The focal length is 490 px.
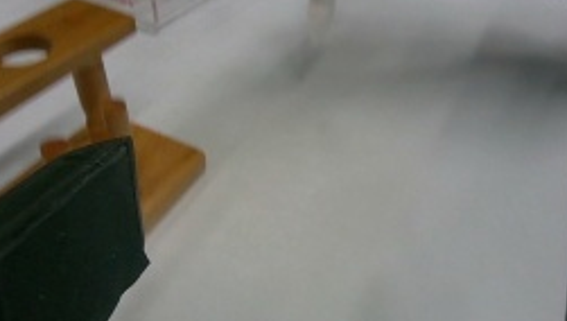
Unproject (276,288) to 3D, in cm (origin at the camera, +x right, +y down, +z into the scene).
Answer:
(-0.2, 5.8, 22.9)

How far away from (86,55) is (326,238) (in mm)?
138

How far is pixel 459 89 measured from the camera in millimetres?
348

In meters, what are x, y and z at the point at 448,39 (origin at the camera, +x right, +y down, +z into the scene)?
(0.140, -0.102, 0.400)

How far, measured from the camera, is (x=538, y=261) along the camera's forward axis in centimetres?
24.2

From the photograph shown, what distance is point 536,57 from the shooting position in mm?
387

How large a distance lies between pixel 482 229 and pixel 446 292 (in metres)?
0.048

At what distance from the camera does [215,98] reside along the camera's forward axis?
12.91 inches

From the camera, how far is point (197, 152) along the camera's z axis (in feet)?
0.878

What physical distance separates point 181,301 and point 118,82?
171 mm

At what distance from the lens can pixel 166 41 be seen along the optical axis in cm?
37.3

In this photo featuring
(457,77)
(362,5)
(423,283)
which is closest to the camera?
(423,283)

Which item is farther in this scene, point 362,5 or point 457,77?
point 362,5

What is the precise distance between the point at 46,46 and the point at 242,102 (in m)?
0.134

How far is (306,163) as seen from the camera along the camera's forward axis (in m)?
0.288

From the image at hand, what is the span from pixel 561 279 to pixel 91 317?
23.2 cm

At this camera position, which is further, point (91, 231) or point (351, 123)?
point (351, 123)

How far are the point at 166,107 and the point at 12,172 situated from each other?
0.091 meters

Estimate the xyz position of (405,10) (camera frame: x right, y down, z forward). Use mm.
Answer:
(112, -137, 433)

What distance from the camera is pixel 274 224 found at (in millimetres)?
255

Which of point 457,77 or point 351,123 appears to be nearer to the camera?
point 351,123

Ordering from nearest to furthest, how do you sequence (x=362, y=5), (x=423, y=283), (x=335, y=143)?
1. (x=423, y=283)
2. (x=335, y=143)
3. (x=362, y=5)

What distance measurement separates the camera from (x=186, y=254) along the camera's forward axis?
0.241 meters
